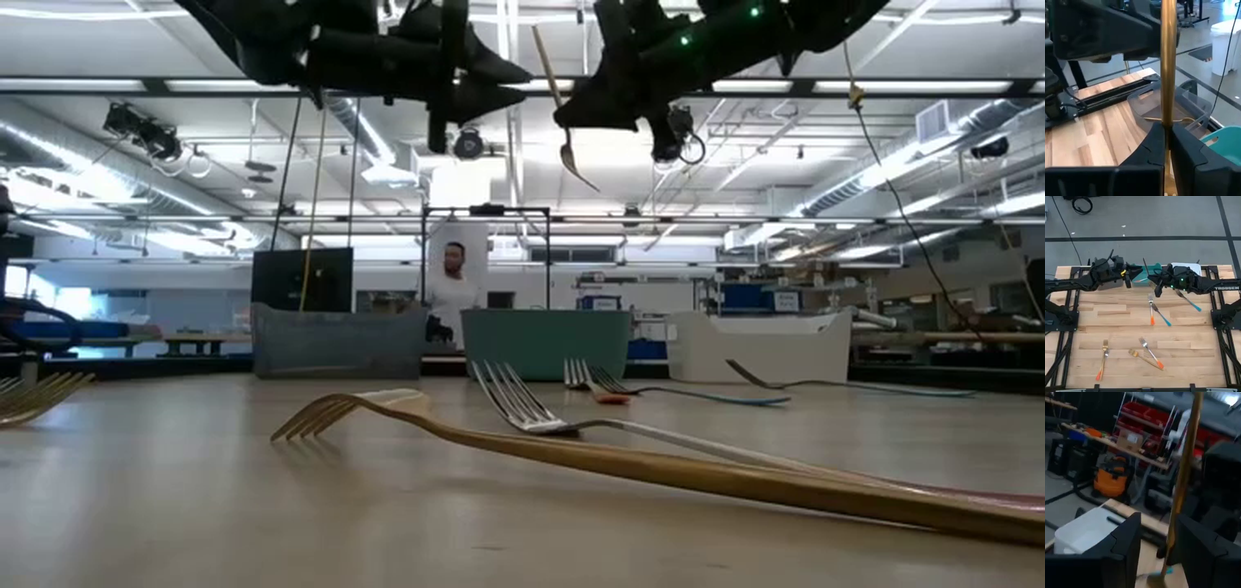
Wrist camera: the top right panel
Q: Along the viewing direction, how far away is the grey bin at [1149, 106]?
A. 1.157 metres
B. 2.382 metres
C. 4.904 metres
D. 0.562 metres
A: D. 0.562 metres
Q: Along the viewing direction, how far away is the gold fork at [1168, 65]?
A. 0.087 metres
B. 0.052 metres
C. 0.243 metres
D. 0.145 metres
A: A. 0.087 metres
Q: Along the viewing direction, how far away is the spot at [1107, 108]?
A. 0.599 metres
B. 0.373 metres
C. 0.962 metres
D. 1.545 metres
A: A. 0.599 metres
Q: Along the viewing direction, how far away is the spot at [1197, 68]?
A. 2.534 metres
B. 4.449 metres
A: A. 2.534 metres
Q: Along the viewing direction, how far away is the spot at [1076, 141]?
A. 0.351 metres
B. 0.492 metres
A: B. 0.492 metres
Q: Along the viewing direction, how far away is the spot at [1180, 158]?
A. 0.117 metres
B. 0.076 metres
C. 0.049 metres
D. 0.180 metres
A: B. 0.076 metres
